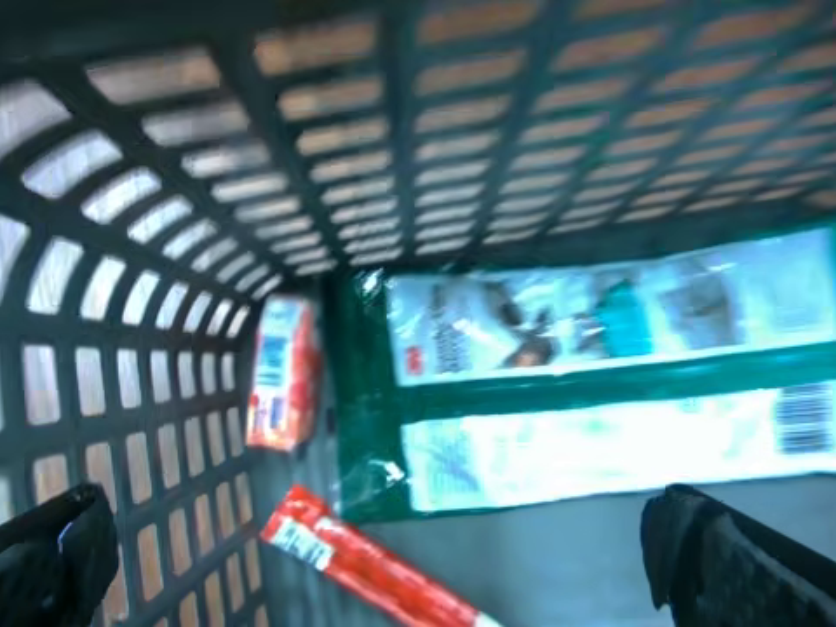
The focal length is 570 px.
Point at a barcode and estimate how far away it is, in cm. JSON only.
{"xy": [809, 424], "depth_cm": 30.6}
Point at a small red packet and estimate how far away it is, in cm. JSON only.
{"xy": [281, 370], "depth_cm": 27.1}
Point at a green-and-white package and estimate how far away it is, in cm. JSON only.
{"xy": [615, 392], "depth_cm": 31.3}
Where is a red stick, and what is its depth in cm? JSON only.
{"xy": [371, 561], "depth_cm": 31.0}
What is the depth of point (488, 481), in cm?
31.6
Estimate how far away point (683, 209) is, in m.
0.297
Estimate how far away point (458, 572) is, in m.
0.314
